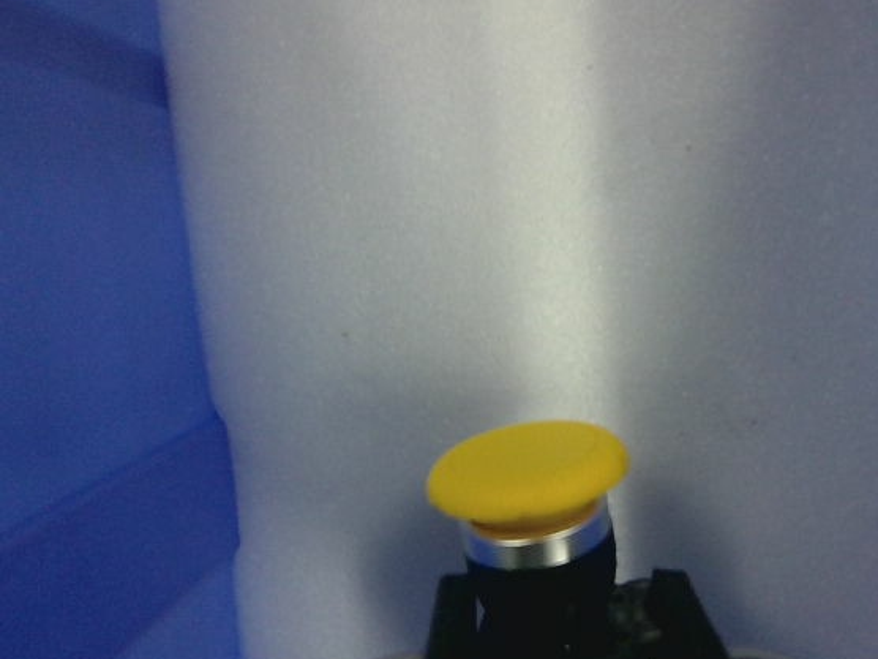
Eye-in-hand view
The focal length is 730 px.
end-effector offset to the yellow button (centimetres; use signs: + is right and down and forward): (-1, -4, -1)
